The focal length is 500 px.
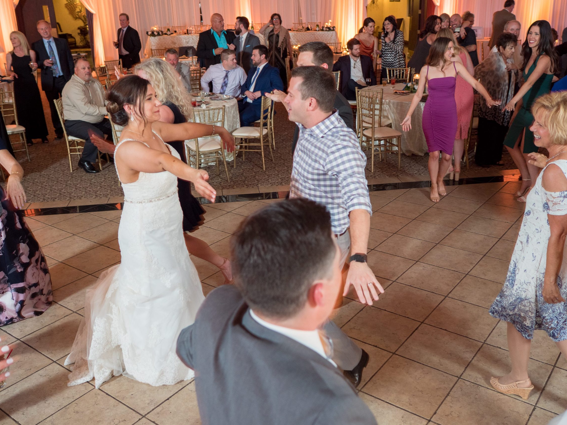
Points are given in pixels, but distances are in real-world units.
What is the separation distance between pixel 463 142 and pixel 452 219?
1.74 metres

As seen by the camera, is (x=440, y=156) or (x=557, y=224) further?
(x=440, y=156)

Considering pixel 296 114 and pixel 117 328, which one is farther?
pixel 117 328

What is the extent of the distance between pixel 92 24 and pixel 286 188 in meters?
12.0

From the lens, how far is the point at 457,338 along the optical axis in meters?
2.91

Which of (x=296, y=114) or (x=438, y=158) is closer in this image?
(x=296, y=114)

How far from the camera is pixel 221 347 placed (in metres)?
0.99

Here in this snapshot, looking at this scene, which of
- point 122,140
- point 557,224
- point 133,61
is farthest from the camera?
point 133,61

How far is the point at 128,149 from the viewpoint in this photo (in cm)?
236

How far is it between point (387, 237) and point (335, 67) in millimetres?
4118

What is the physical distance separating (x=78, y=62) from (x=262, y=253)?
6085 mm

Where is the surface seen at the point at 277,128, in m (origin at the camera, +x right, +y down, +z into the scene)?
(-0.10, -1.38, 8.31)

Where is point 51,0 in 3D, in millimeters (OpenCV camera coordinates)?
(-7583, -6939, 16682)

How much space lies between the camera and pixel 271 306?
37.5 inches

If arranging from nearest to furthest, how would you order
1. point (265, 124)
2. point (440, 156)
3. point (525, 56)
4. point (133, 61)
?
point (525, 56) < point (440, 156) < point (265, 124) < point (133, 61)

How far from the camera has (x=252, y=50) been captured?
6547mm

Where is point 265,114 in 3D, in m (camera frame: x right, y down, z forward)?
(-0.23, -1.26, 6.50)

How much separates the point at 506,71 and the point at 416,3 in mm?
10937

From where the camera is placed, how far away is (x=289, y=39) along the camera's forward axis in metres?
10.8

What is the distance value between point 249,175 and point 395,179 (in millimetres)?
1708

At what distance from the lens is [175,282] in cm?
264

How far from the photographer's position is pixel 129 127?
98.1 inches

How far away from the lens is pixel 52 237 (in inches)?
178
